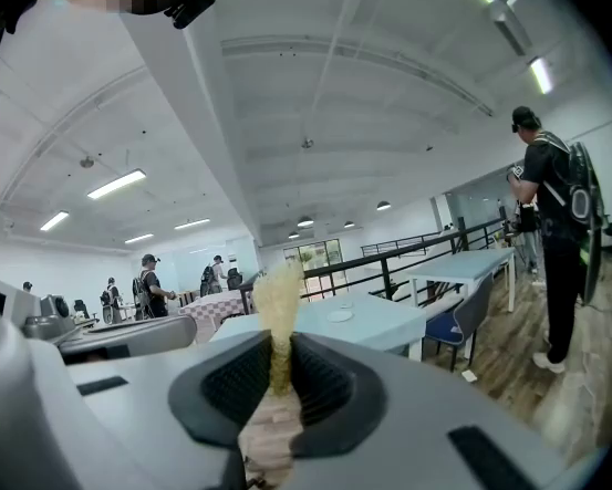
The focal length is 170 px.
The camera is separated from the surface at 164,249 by 185.4 inches.
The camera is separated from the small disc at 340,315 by 39.1 inches.
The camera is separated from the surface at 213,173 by 57.6 inches.
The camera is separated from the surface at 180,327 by 4.1 inches.
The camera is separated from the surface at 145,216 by 158.7 inches.
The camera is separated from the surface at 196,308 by 77.1 inches.
